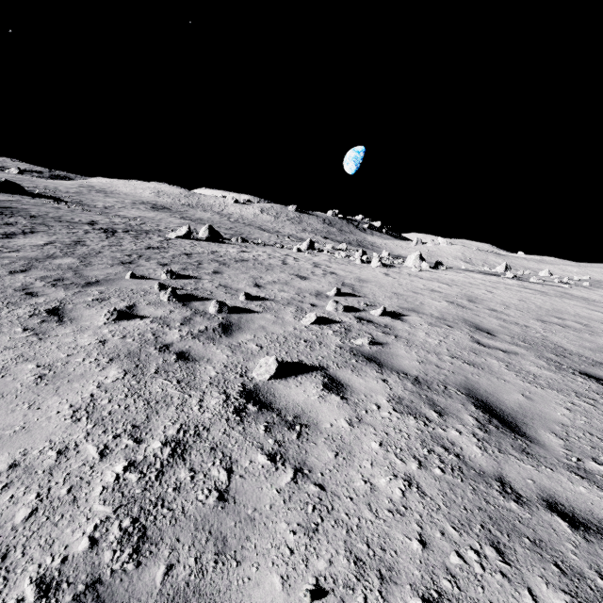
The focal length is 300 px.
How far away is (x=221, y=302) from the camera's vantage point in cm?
611

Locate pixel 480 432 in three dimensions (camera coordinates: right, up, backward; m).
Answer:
(1.89, -1.39, -3.20)

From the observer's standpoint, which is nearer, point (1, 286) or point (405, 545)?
point (405, 545)

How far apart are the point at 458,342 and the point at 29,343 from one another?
698cm

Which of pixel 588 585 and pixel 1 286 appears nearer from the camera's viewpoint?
pixel 588 585

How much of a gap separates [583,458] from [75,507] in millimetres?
4404

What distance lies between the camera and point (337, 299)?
865 cm

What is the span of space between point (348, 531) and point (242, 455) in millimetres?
971

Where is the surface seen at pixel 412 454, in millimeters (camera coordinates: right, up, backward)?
(1006, -1392, -2740)

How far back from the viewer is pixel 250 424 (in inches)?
113

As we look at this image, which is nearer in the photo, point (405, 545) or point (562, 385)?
point (405, 545)

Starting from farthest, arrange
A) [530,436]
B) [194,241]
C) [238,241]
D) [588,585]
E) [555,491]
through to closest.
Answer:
1. [238,241]
2. [194,241]
3. [530,436]
4. [555,491]
5. [588,585]

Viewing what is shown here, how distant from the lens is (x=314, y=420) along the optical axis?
305 centimetres

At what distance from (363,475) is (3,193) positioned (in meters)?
53.1

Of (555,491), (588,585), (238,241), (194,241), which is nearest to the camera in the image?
(588,585)

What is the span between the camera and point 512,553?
196 cm

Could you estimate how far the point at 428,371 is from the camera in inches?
179

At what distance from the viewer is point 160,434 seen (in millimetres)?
2588

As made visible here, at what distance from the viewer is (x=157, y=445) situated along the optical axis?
2.47m

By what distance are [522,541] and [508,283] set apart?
660 inches

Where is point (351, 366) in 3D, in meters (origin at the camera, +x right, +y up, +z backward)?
(0.73, -0.95, -4.38)

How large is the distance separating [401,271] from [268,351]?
1426 cm

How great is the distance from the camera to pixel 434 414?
3.43 m
